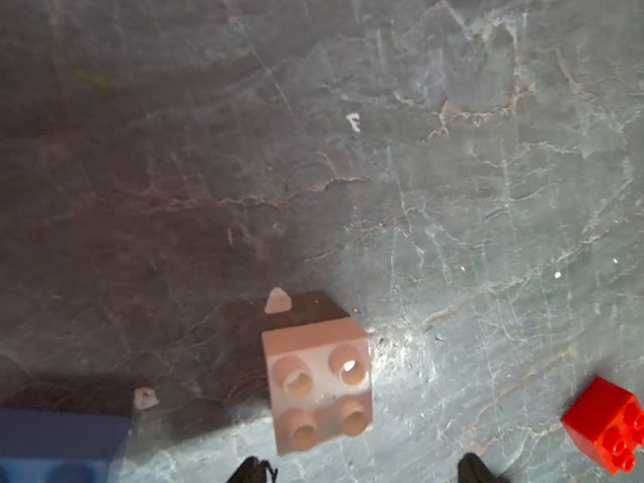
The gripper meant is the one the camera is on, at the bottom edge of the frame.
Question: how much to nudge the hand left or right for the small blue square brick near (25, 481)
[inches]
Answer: 3.2 in left

